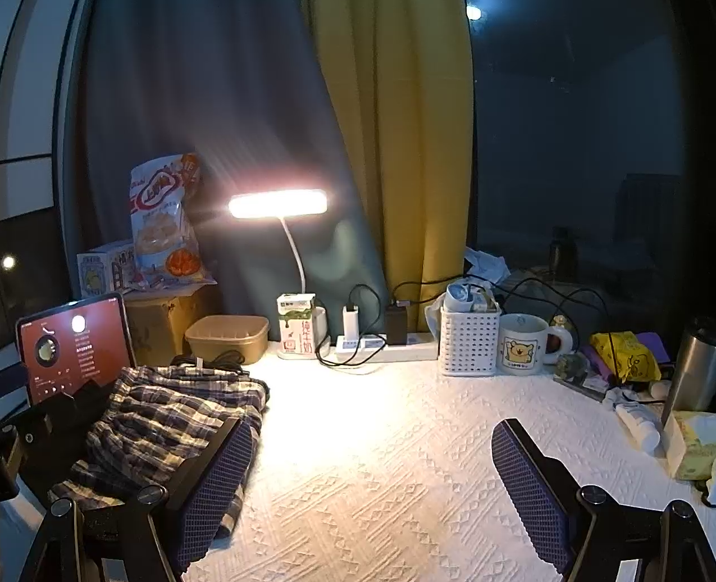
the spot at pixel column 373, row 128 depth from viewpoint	21.8 inches
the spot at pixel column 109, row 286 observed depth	23.2 inches
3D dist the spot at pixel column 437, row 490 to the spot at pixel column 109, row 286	27.8 inches
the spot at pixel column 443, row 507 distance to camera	11.7 inches
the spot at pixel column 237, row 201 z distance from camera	20.3 inches
